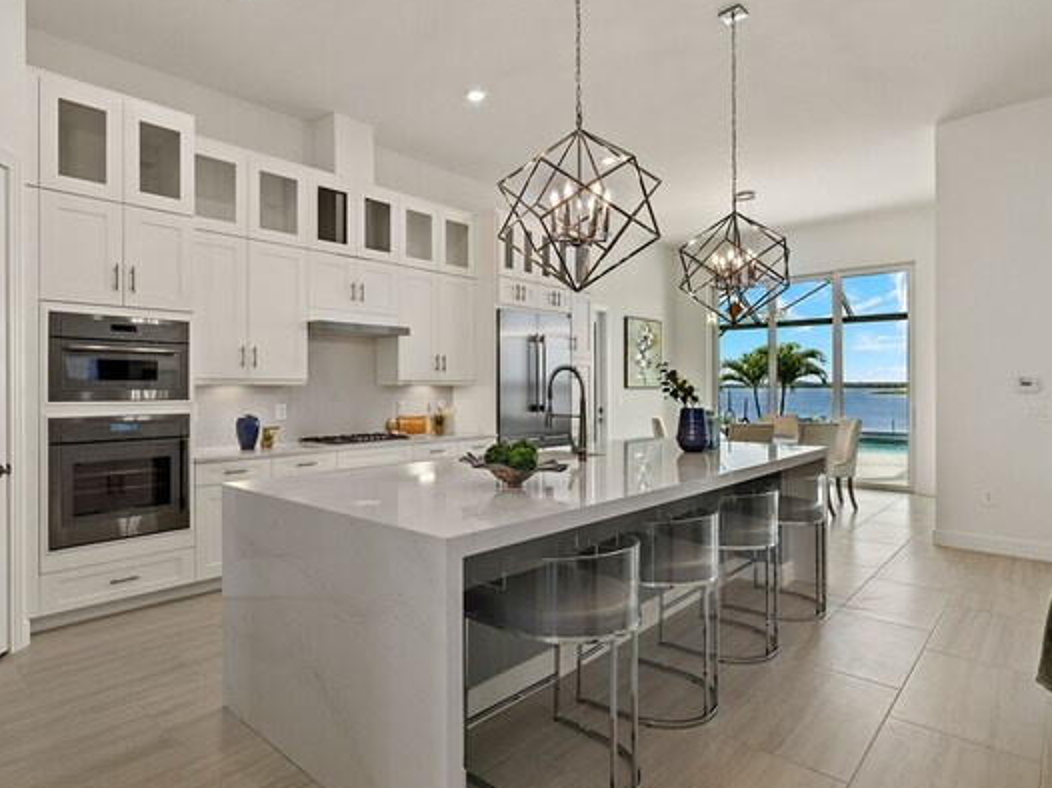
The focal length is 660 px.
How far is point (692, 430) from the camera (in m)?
3.367
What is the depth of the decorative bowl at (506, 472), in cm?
218.0
